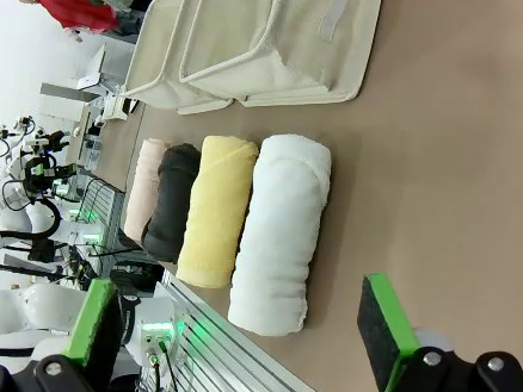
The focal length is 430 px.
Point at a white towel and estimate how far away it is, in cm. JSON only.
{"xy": [293, 167], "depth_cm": 42.6}
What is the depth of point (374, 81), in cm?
44.4
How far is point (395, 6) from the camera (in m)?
0.43
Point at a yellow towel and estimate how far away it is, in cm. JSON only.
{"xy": [225, 179], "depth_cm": 57.6}
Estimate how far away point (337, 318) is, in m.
0.42
